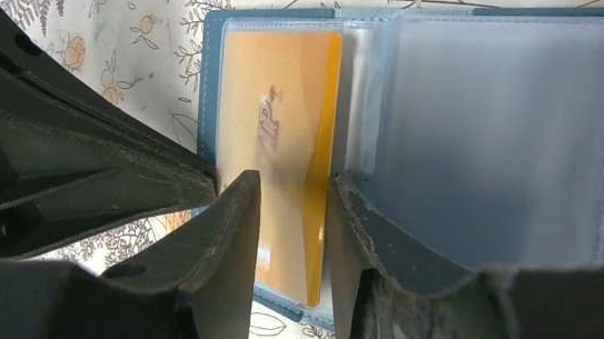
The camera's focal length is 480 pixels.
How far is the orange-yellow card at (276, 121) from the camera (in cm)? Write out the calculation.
Physical span ~ 8.5 cm
Opposite edges: (262, 283), (284, 32)
Span in pixels = sqrt((284 - 262)**2 + (283 - 32)**2) = 252 px
Depth = focal length * physical span / span in pixels = 480 * 8.5 / 252 = 16.2 cm
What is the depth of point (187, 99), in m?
0.199
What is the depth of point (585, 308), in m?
0.031
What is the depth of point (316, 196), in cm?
14.9
